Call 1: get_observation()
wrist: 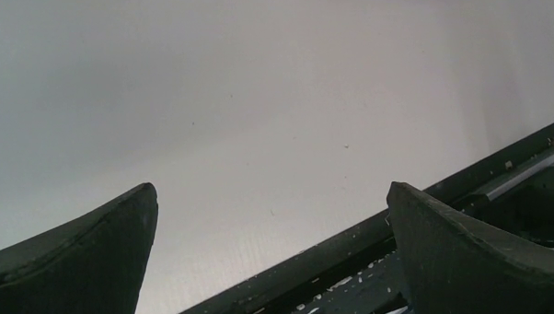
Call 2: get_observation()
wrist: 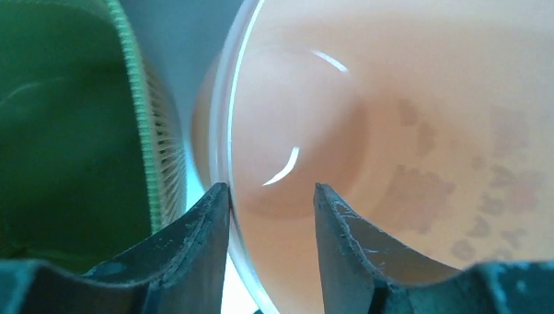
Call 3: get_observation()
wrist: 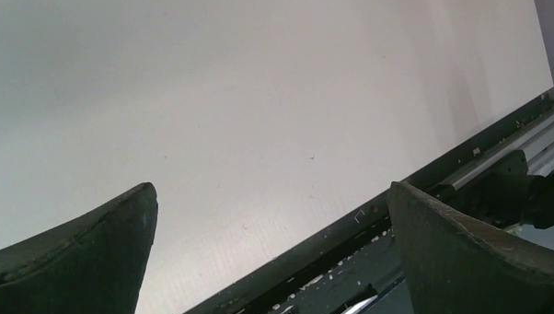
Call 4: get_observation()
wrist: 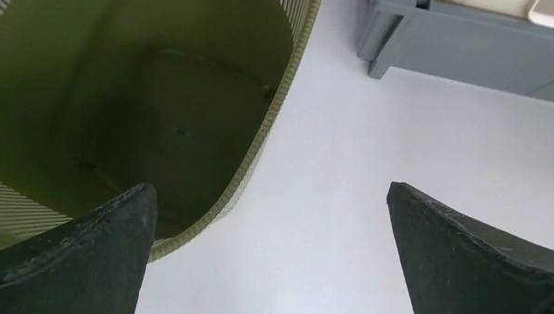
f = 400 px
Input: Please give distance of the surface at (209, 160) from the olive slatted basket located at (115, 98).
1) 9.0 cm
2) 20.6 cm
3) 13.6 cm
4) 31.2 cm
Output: 3
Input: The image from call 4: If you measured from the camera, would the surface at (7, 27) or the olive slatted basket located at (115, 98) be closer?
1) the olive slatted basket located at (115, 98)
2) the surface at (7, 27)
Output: 2
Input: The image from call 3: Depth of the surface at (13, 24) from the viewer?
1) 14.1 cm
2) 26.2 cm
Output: 2
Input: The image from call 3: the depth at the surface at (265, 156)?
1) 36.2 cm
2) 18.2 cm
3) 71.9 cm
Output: 1
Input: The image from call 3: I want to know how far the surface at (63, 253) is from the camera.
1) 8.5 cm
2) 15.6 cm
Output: 1
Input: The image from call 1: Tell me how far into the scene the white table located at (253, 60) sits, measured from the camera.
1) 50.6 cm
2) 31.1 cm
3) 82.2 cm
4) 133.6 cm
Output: 2
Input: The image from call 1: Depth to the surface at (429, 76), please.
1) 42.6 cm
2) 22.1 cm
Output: 1
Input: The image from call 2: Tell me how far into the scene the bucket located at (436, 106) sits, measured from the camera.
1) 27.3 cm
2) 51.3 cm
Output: 1
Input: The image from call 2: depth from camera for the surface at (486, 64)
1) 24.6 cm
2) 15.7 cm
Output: 1
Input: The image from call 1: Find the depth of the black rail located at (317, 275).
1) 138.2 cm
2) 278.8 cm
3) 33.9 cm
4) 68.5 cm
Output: 3
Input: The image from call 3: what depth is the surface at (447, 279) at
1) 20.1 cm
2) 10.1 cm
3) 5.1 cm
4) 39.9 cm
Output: 2
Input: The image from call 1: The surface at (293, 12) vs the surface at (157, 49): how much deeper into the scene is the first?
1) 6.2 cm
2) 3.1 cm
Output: 1
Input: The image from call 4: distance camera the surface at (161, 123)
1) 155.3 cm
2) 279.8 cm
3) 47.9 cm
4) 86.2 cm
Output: 3
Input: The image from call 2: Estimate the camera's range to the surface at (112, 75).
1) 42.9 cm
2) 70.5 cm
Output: 1
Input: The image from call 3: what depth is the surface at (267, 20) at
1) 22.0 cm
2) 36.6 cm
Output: 2
